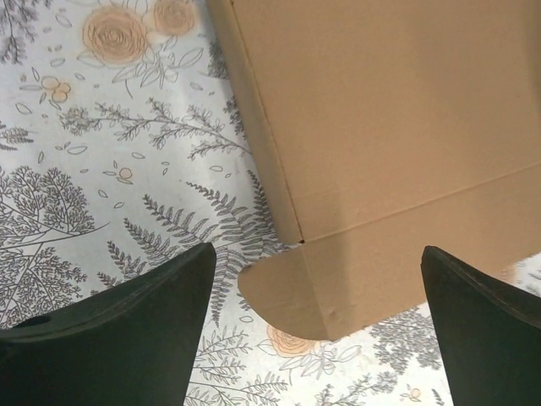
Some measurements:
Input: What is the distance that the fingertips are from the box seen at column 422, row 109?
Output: ~134 millimetres.
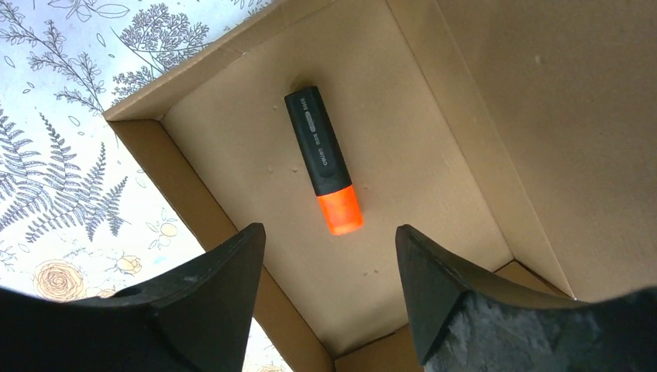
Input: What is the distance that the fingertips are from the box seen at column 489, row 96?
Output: ~110 millimetres.
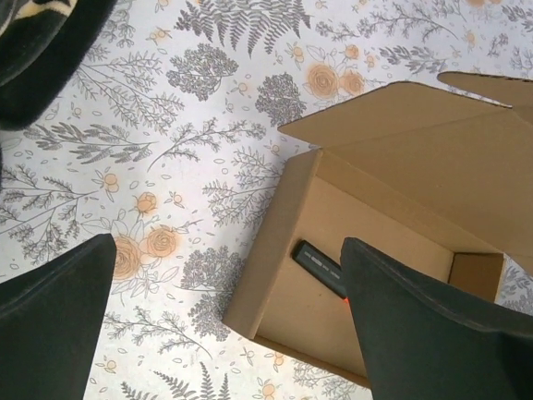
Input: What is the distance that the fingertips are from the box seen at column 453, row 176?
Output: ~242 millimetres.
